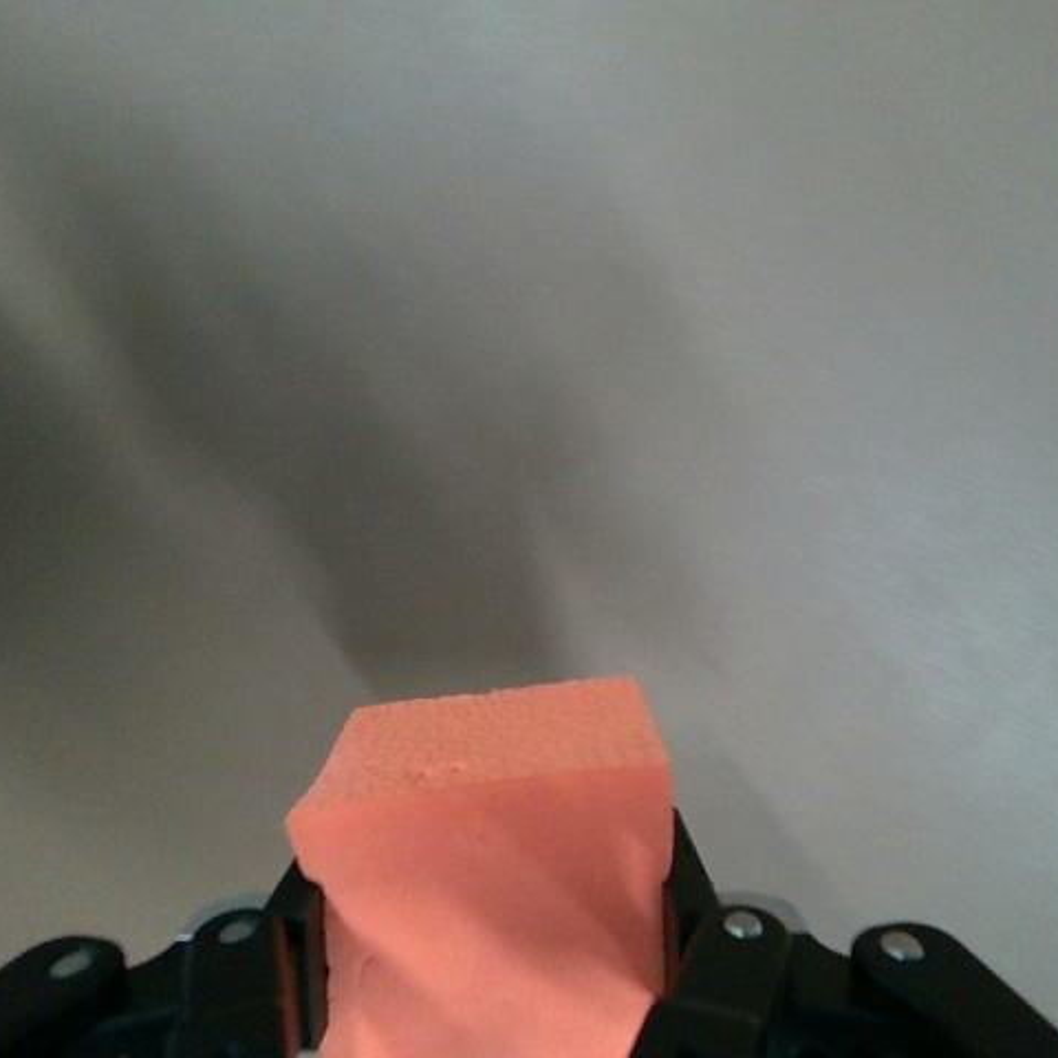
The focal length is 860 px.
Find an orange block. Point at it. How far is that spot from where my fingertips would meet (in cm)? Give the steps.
Where the fingertips would meet: at (504, 843), depth ≈ 16.4 cm
Orange block: at (483, 836), depth ≈ 12.2 cm
Ahead = object depth − fingertip depth = 12.2 − 16.4 = -4.2 cm
Right of the fingertips ≈ 0.0 cm
Down from the fingertips ≈ -1.6 cm
Straight-line distance = √(ahead² + right² + down²) = √((-4.2)² + 0.0² + (-1.6)²) = 4.5 cm
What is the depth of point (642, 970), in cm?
12.7
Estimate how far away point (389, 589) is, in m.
0.274
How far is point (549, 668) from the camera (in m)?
0.269
